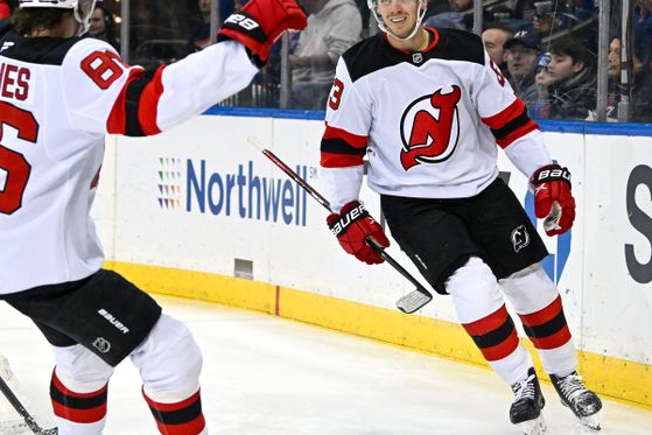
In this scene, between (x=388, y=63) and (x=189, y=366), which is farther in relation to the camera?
(x=388, y=63)

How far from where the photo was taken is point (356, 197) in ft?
24.8

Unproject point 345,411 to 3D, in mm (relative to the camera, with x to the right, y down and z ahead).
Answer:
(57, 556, 8228)

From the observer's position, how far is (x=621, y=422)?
785cm

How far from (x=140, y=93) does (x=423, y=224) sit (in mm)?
2267

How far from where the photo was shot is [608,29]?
9082 mm

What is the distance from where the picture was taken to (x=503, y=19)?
33.3 feet

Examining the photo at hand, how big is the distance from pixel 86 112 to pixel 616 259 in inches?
133

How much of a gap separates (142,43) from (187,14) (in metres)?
0.48

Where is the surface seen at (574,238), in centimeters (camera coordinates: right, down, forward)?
(76, 6, 876)

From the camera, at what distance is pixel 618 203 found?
8.41 m

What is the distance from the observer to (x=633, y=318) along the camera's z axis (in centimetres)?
830

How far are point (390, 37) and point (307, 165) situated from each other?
359 centimetres

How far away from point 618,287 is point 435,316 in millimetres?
1693

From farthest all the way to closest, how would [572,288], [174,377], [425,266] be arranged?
[572,288] → [425,266] → [174,377]

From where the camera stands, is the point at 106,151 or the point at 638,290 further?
the point at 106,151

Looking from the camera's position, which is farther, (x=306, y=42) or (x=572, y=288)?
(x=306, y=42)

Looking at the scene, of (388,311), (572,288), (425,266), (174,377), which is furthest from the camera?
(388,311)

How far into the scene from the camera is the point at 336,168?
7540 millimetres

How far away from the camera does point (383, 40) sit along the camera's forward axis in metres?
7.66

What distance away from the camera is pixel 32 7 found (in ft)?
18.2

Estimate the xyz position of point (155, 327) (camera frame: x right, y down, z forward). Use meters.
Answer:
(-0.34, 0.22, 5.77)

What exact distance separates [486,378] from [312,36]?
338 cm
